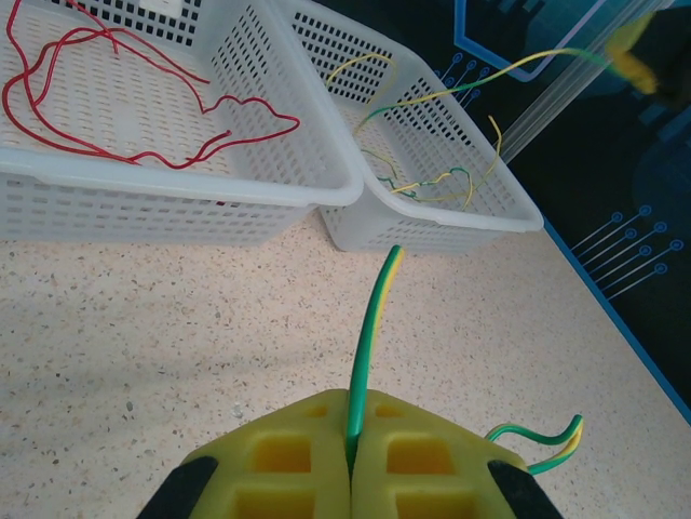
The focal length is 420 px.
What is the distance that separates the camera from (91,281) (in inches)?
10.67

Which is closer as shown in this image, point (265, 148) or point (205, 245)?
point (205, 245)

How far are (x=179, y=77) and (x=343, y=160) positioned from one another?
0.735ft

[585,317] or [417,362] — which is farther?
[585,317]

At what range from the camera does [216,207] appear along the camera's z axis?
267 mm

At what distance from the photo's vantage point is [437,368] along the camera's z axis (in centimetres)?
39.1

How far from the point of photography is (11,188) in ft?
0.66

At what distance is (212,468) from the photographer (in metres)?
0.06

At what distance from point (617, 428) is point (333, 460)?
1.822 ft

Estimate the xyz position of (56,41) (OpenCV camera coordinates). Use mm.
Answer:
(-257, -193, 371)

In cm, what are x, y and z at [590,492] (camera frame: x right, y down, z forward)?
(23.2, 22.1, 39.4)

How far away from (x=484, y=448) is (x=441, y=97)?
22.83 inches

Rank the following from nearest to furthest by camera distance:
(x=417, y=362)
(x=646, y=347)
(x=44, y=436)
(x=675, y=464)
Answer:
(x=44, y=436) → (x=417, y=362) → (x=675, y=464) → (x=646, y=347)

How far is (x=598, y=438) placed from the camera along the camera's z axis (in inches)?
17.91

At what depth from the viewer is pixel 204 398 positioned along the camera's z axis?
26.3cm

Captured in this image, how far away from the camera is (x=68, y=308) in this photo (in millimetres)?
253

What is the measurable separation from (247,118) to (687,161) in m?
0.68

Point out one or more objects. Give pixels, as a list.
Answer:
- yellow-green cable [511, 67]
